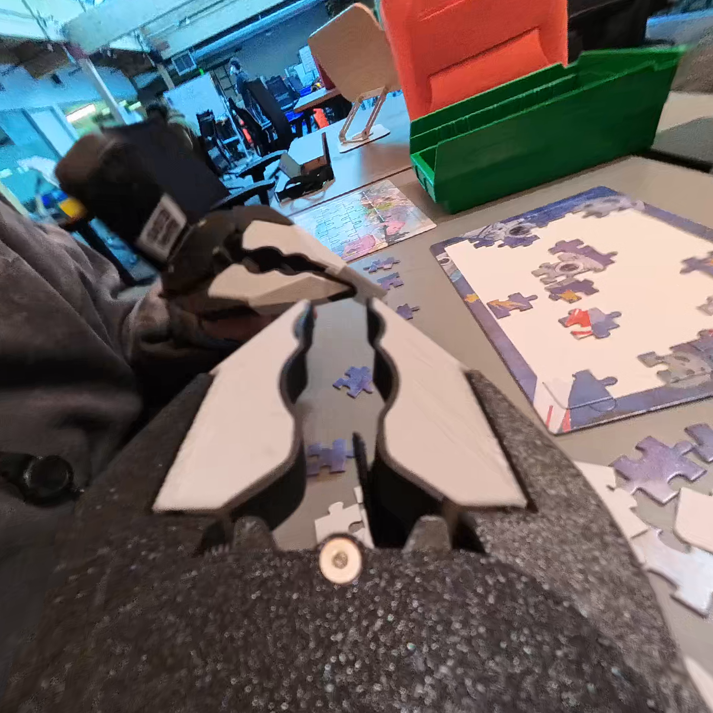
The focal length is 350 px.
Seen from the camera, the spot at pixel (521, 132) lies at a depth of 0.426 metres.
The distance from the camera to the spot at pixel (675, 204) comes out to 0.354 metres.
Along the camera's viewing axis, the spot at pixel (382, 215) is 0.584 metres out.
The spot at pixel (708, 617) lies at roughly 0.153 metres from the camera.
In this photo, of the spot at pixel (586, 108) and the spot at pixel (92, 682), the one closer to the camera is the spot at pixel (92, 682).
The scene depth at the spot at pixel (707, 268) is 0.282 metres.
